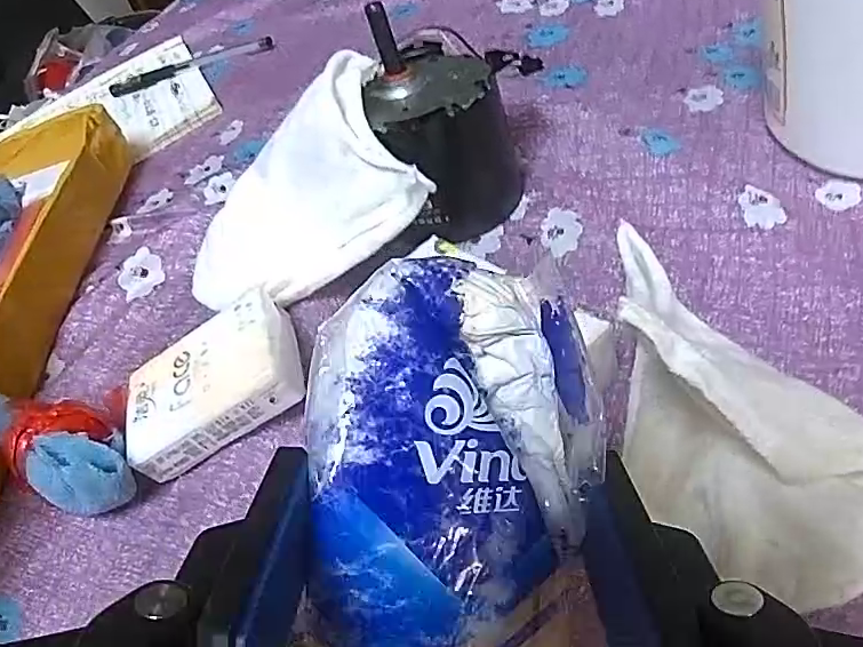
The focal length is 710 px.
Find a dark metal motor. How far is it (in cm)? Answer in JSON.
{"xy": [441, 140], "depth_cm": 24.1}
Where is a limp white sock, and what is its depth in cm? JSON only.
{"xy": [310, 185], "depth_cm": 25.1}
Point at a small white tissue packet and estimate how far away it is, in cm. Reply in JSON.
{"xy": [213, 397], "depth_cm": 21.4}
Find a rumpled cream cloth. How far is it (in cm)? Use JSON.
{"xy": [744, 448], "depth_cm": 14.7}
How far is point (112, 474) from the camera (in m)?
0.209
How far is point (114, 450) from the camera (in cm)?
21.3
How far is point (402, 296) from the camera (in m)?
0.116
